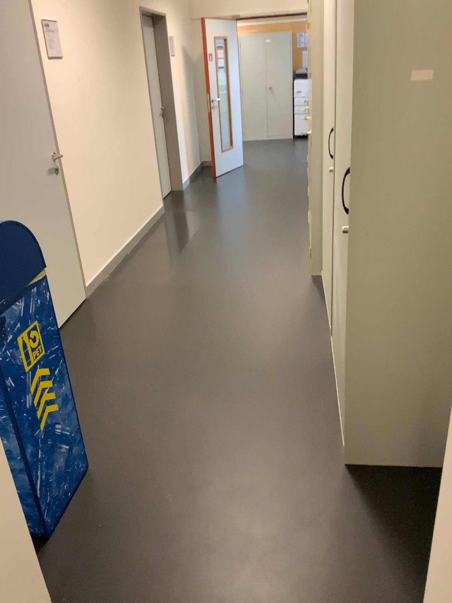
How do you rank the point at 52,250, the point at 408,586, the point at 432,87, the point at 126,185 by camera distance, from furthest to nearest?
the point at 126,185 → the point at 52,250 → the point at 408,586 → the point at 432,87

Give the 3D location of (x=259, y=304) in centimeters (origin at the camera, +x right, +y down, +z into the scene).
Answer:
(23, 2, 352)

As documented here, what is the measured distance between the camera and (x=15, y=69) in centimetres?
279

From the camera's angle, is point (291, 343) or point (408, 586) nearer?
point (408, 586)

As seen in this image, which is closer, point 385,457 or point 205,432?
point 385,457

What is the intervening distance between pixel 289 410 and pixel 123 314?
151 centimetres

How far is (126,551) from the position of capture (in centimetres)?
178

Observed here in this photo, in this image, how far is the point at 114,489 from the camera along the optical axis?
205 centimetres

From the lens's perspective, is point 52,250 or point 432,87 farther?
point 52,250

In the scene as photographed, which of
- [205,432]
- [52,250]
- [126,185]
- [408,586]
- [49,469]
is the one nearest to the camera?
[408,586]

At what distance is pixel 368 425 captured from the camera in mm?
2019

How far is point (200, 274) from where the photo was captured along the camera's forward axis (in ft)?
13.4

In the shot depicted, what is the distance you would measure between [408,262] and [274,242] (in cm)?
298

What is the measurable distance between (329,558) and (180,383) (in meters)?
1.22

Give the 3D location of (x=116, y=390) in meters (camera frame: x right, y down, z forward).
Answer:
(-0.56, 0.45, 2.67)

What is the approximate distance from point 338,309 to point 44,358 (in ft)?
3.55

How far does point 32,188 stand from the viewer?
3.01 metres

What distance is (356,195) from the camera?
1.71 m

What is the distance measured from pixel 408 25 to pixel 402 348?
1024mm

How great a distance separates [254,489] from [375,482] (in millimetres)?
464

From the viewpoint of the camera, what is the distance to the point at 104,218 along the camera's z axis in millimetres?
4133

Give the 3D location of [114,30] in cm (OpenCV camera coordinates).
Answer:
(-94, -228, 439)

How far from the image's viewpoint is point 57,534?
187 cm
